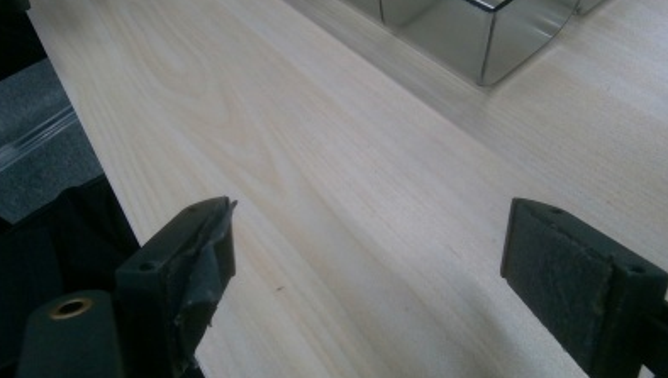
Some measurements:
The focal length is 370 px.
Question: Is the spot at pixel (27, 233) nearer the camera than the spot at pixel (565, 221), or is it the reverse? Tell me briefly.
Answer: The spot at pixel (565, 221), by the look of it.

Question: Is the spot at pixel (424, 26) nearer the camera than the spot at pixel (607, 202), or is it the reverse? Tell me briefly.
Answer: The spot at pixel (607, 202), by the look of it.

Question: Is the spot at pixel (117, 99) nearer the camera than the spot at pixel (516, 65), or is it the reverse? Tell me briefly.
Answer: The spot at pixel (516, 65), by the look of it.

Question: what is distance of the spot at pixel (44, 194) to the camera
Answer in a sentence.
Answer: That's 104.4cm.

Question: what's the real distance the spot at pixel (607, 202) to the spot at pixel (117, 99)
Answer in a sentence.
Answer: It's about 24.3cm.

